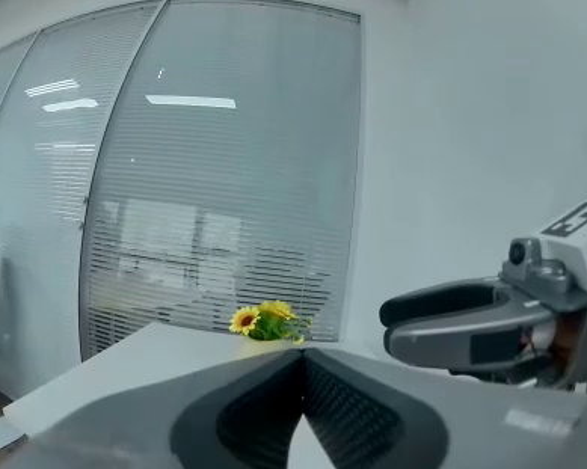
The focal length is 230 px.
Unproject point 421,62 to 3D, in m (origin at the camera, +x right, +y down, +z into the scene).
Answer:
(0.516, -0.687, 0.707)

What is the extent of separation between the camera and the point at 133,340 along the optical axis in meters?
0.56

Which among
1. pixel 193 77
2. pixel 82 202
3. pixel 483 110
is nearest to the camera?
pixel 483 110

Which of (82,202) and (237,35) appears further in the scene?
(237,35)

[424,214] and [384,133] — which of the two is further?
[384,133]

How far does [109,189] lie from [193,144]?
0.39m

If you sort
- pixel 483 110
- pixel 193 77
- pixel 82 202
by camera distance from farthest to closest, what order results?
pixel 193 77 > pixel 82 202 > pixel 483 110

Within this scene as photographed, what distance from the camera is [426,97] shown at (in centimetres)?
69.4

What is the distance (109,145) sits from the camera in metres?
0.75

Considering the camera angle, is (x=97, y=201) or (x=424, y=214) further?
(x=97, y=201)

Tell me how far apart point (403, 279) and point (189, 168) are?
2.765 feet

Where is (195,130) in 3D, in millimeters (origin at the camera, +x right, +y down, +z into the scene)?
(-381, -405, 796)

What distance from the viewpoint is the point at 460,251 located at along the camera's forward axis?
57.4 centimetres

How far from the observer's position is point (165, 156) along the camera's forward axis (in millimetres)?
781

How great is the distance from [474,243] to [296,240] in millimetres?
567

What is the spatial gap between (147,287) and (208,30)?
1175mm

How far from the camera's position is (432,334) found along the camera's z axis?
0.11 metres

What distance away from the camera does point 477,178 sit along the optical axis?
547mm

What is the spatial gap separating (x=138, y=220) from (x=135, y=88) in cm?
60.0

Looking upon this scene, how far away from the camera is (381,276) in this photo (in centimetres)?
73.4

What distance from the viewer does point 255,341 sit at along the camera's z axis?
0.57 metres

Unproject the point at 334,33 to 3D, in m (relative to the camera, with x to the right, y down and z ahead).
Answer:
(0.199, -0.971, 0.874)

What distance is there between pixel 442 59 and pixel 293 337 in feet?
3.67
